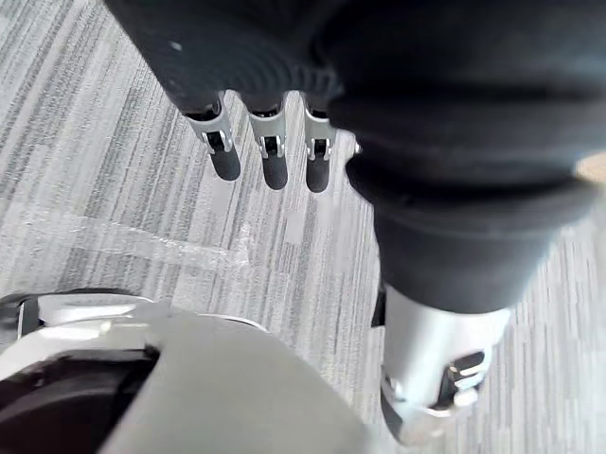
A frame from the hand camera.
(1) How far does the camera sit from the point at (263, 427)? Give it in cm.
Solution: about 9.7 cm
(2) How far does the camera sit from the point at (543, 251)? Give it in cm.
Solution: about 7.2 cm
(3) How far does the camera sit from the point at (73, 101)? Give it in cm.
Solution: about 49.3 cm
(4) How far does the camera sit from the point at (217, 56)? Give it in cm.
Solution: about 6.1 cm
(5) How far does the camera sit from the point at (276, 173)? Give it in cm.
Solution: about 17.8 cm
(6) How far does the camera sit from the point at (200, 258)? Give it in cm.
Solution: about 56.8 cm
